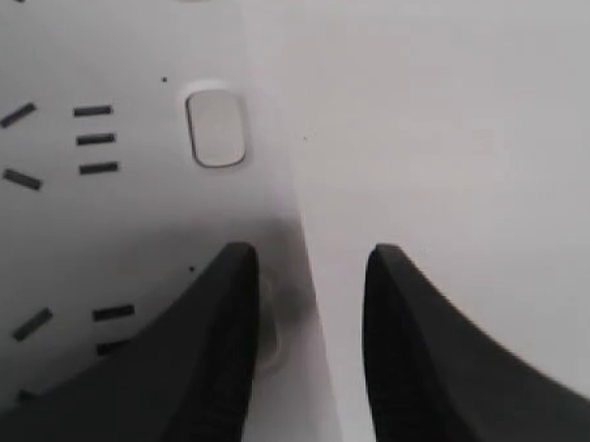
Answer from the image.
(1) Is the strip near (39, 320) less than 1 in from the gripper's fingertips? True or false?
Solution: false
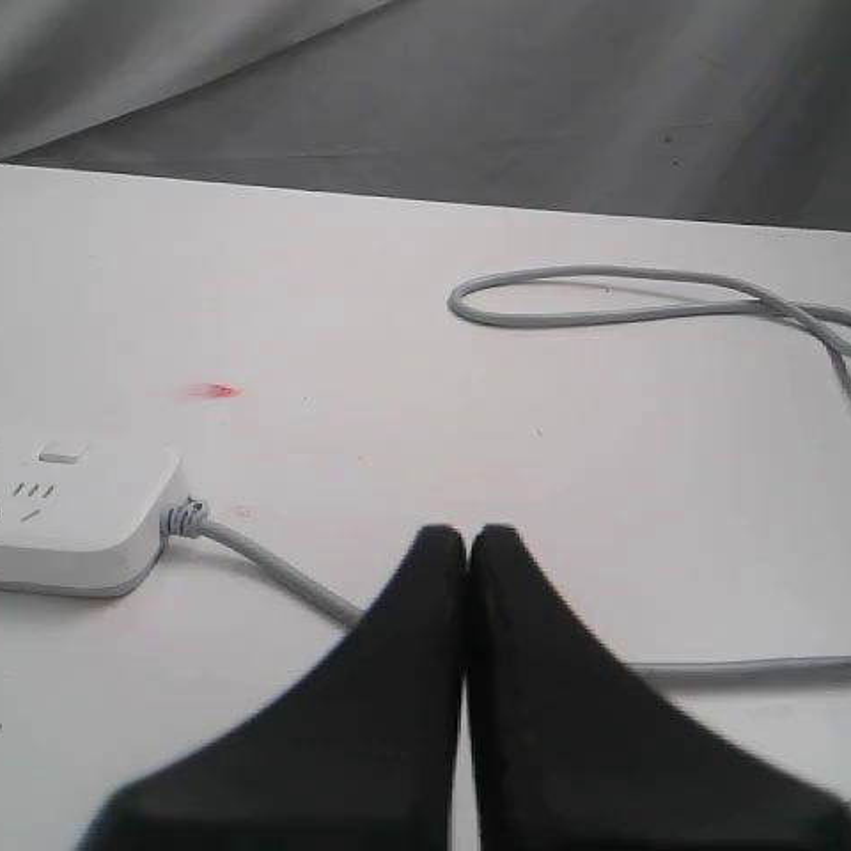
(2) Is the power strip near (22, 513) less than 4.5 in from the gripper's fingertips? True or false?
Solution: false
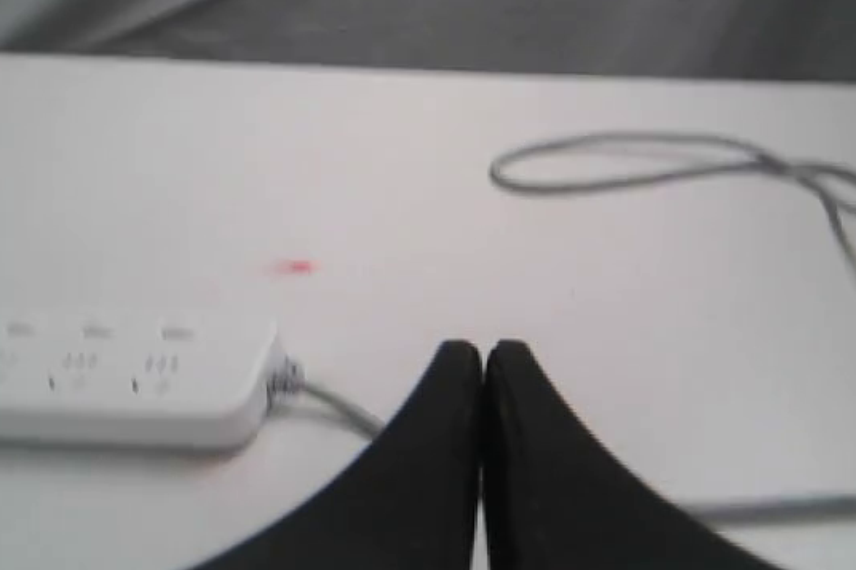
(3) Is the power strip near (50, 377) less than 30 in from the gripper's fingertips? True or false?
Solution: true
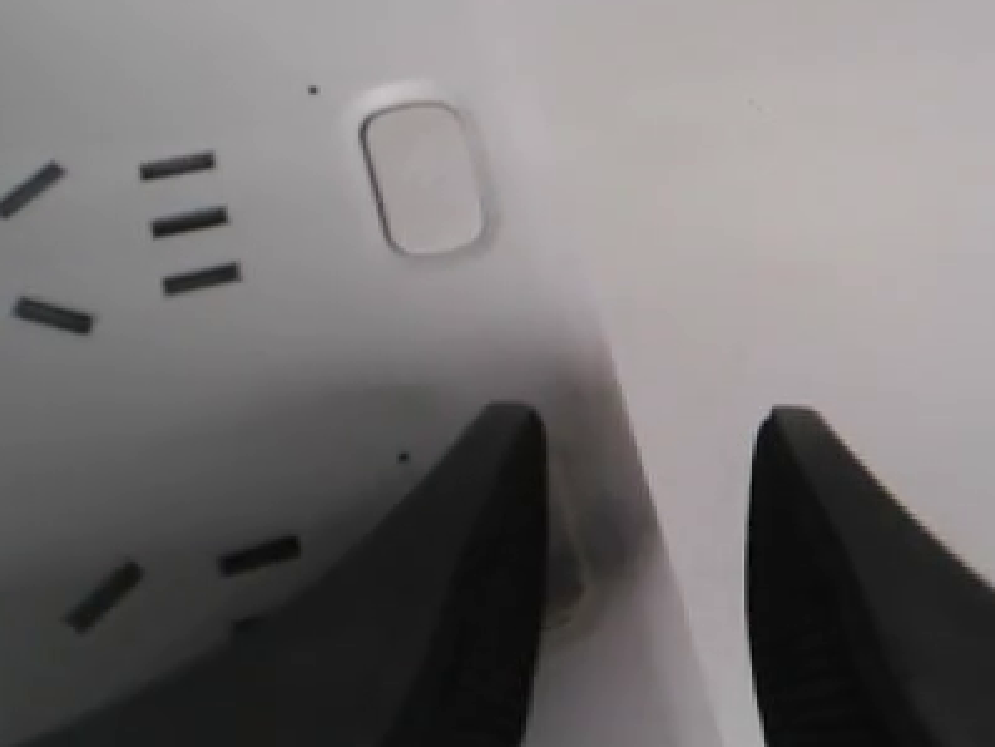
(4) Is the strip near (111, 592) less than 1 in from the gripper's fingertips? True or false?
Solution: false
